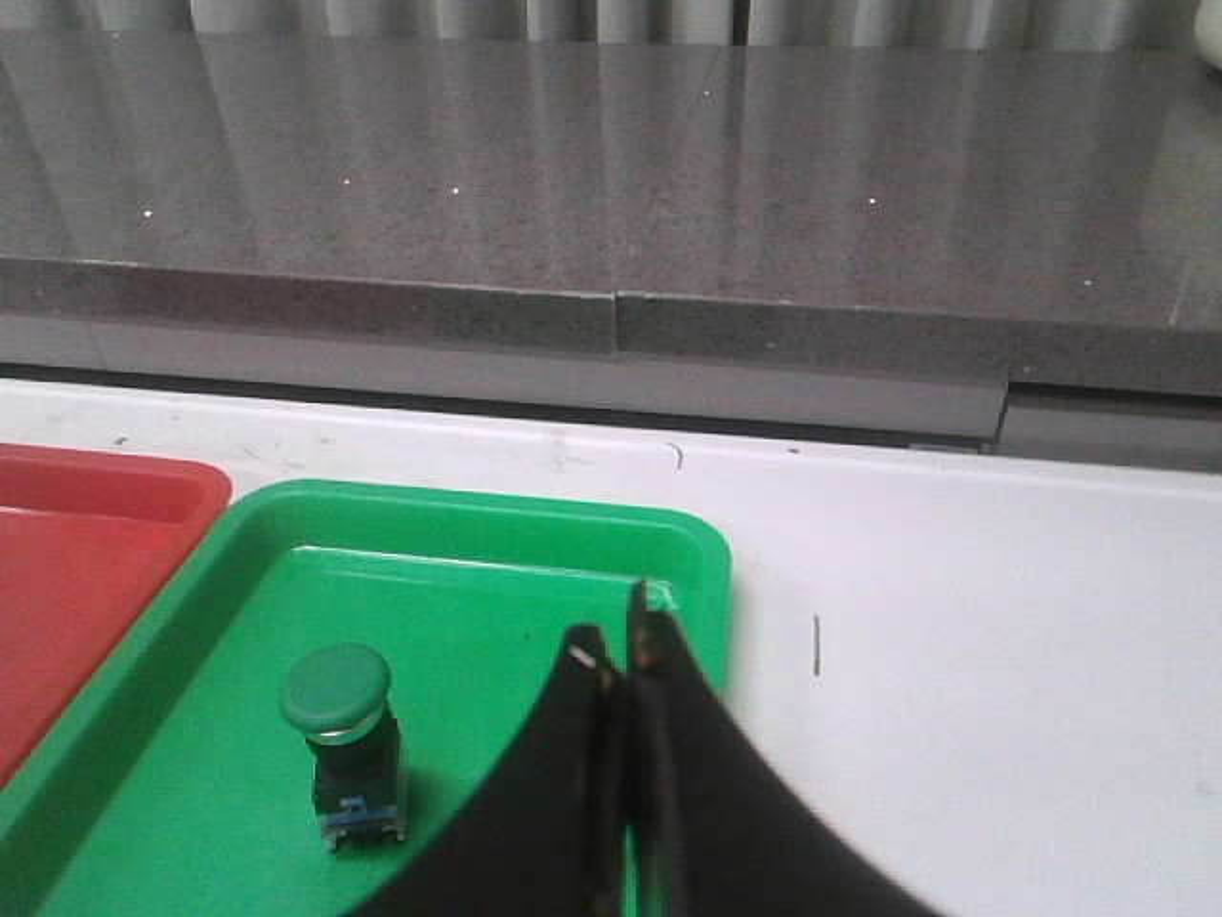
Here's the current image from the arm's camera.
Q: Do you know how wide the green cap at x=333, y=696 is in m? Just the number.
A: 0.035
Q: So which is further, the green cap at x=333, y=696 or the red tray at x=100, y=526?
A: red tray
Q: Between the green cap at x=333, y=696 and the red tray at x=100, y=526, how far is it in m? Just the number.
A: 0.277
